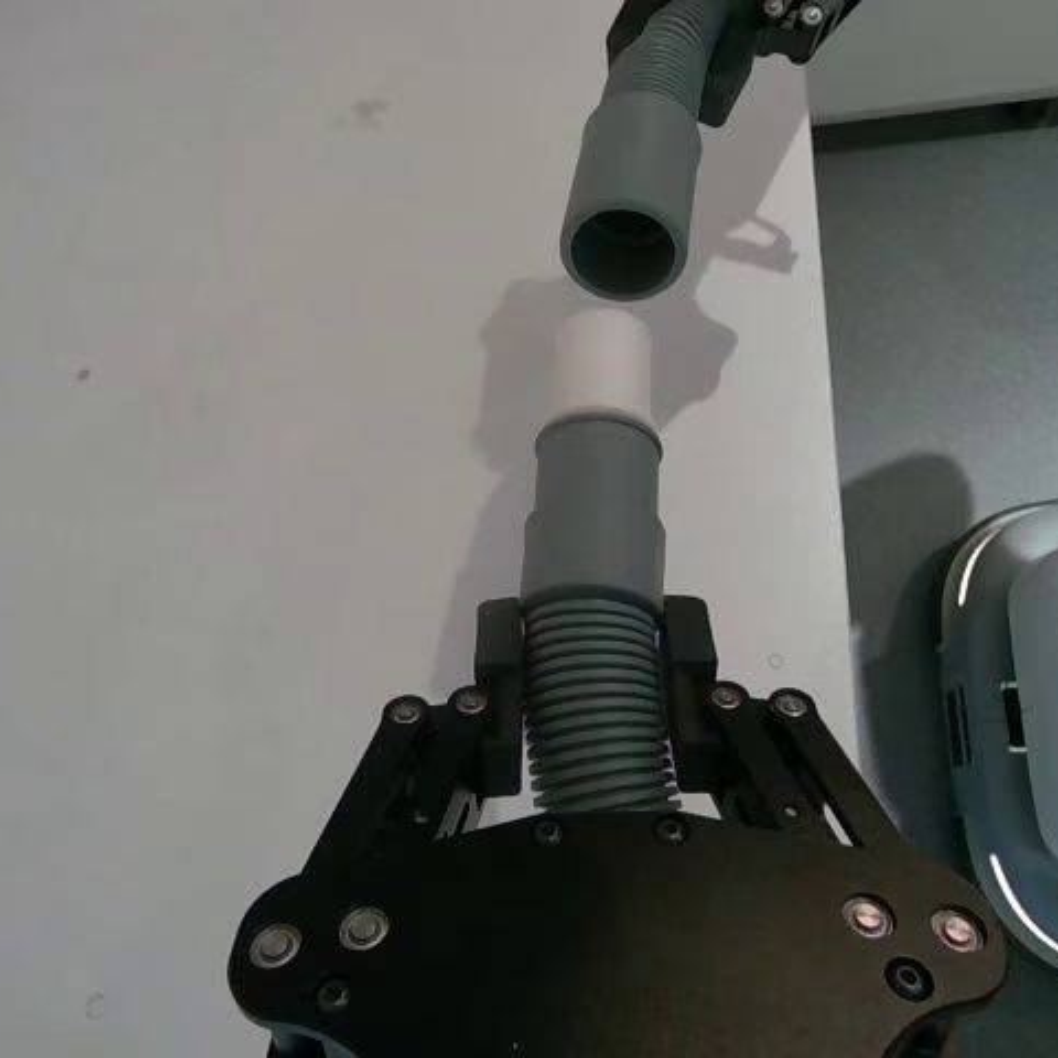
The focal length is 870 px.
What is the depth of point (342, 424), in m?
0.330
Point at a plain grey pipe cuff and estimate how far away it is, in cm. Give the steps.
Location: (638, 164)
Edges: (575, 187), (690, 203)
Span in pixels = √((690 - 575)² + (203 - 187)²) = 116 px
True span ≈ 2.8 cm
Distance from the camera = focal length · true span / span in pixels = 870 · 2.8 / 116 = 21.0 cm
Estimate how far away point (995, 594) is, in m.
0.835
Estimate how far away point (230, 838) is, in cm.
28.7
